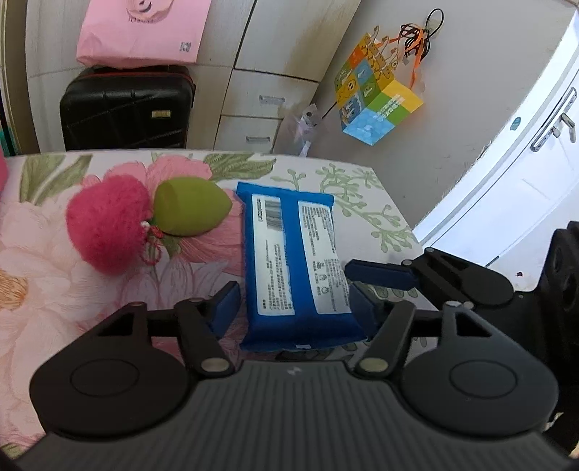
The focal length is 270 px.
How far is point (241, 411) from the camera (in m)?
0.045
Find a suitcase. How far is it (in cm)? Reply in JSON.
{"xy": [124, 109], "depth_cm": 49.1}
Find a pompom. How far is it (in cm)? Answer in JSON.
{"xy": [109, 224], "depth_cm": 12.4}
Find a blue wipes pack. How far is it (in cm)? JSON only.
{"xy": [295, 261], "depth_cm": 17.5}
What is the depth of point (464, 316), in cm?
7.7
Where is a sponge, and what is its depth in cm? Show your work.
Pixel: (190, 209)
Opposite edges: (189, 237), (195, 176)
Size in the image = √((195 - 189)² + (237 - 176)²) = 61 px
True size ≈ 4.0 cm
Depth = focal length · true size / size in the image = 270 · 4.0 / 61 = 17.7 cm
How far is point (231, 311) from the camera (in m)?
0.120
